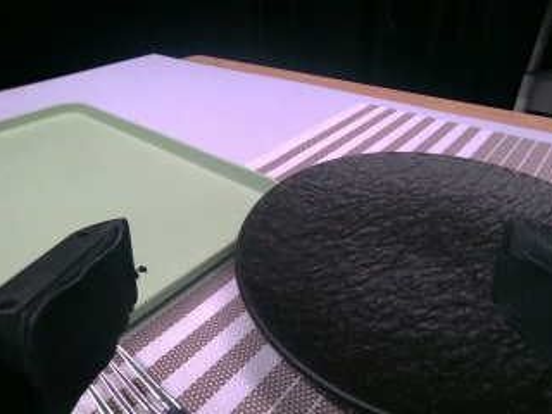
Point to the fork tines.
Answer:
(133, 388)

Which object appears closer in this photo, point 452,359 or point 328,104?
point 452,359

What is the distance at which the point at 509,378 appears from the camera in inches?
5.61

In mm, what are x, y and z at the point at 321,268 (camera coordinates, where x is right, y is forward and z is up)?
(25, 204, -33)

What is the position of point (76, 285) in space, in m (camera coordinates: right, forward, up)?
(-0.036, 0.067, -0.014)

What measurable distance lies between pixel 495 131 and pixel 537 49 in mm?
1243

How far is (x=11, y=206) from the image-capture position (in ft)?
0.973

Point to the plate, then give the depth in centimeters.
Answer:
(397,250), 21.4 centimeters

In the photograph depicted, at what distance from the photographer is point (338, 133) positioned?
0.379 metres

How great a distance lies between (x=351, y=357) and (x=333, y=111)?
0.331 m

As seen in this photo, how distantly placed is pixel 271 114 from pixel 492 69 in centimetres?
130.8

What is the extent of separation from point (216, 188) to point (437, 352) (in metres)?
0.198

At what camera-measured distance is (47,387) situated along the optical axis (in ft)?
0.199

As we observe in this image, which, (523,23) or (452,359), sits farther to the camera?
(523,23)

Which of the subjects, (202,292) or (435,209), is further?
(435,209)

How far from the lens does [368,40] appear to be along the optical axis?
138.9cm

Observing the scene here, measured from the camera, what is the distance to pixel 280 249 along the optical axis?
21.1 centimetres

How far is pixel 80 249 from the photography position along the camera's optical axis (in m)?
0.075

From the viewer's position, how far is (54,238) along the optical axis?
257mm
